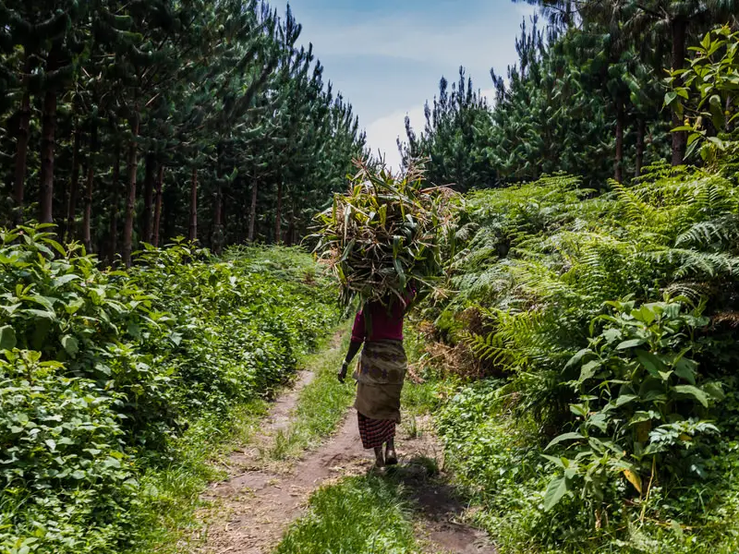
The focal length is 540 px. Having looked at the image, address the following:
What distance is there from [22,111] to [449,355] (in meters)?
11.1

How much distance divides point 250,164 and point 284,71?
19.1 feet

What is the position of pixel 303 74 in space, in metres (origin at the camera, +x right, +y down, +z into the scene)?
(-3.77, -11.59, 30.91)

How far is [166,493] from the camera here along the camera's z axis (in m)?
4.11

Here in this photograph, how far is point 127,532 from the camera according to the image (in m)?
3.51

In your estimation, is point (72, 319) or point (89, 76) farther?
point (89, 76)

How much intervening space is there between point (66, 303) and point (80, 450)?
160 cm

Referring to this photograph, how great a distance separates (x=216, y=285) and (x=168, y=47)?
7885 mm

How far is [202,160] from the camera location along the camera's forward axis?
20891mm

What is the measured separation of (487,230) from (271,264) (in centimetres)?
1315

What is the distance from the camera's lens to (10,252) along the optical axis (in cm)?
525

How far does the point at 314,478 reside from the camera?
496 cm

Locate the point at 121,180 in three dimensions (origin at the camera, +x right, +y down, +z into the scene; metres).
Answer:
(-10.39, -4.04, 22.74)

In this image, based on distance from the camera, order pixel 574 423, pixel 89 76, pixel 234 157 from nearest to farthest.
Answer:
1. pixel 574 423
2. pixel 89 76
3. pixel 234 157

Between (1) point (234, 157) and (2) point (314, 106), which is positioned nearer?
(1) point (234, 157)

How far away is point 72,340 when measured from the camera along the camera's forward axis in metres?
4.56

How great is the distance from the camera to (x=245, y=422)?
20.5ft

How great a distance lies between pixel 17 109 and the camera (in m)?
13.4

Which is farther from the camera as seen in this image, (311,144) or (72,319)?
(311,144)

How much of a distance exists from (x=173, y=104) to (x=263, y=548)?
1542cm

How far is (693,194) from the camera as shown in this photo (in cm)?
437

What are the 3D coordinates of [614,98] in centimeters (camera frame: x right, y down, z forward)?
(960, -700, 2101)

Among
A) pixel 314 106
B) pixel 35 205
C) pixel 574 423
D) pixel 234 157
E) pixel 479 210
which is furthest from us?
pixel 314 106
